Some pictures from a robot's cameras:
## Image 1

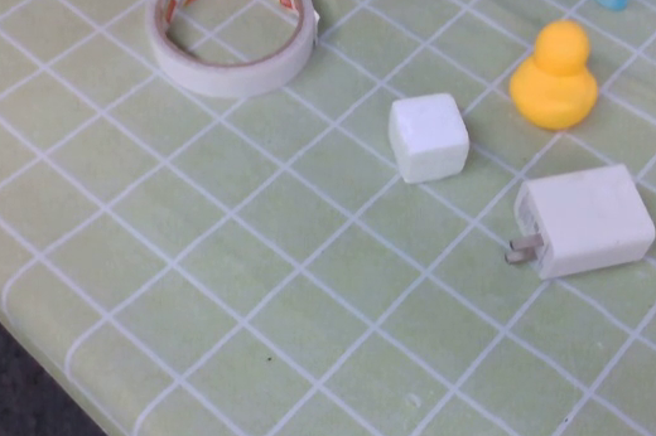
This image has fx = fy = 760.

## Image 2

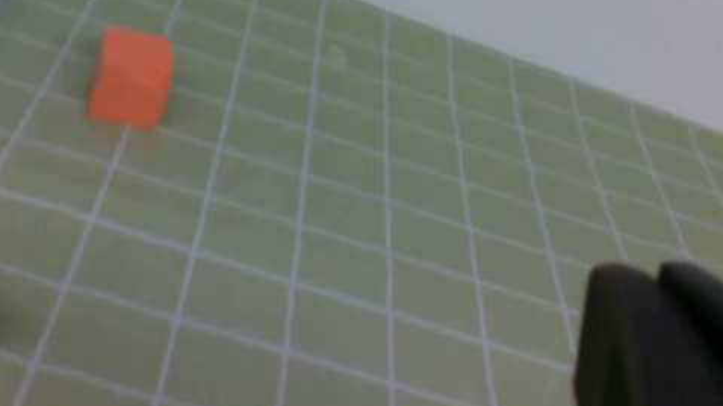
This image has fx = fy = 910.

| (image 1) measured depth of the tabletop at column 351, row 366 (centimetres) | 36.1 |
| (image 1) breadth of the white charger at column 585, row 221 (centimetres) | 6.0 |
